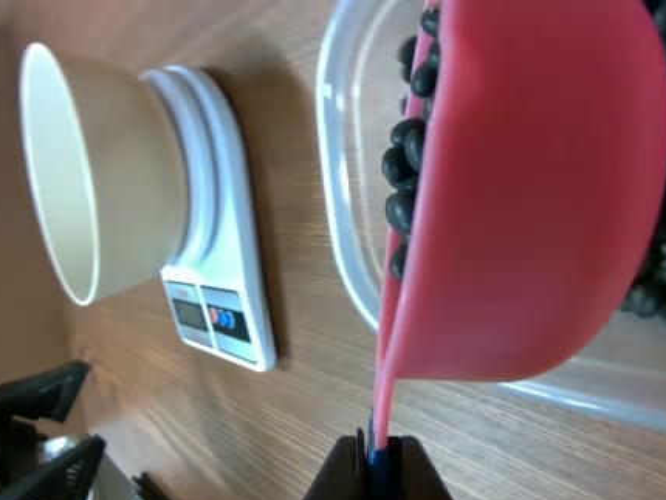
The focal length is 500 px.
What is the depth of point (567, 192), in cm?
6.7
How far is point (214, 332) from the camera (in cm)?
39.8
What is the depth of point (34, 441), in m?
0.458
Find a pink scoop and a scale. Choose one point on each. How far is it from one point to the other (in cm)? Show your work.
Pink scoop: pixel (545, 171), depth ≈ 6.6 cm
Scale: pixel (211, 276), depth ≈ 37.0 cm
Difference across the image ≈ 14.7 cm
Depth difference = 37.0 - 6.6 = 30.4 cm
Distance = √(difference across the image² + depth difference²) = √(14.7² + 30.4²) = 33.8 cm
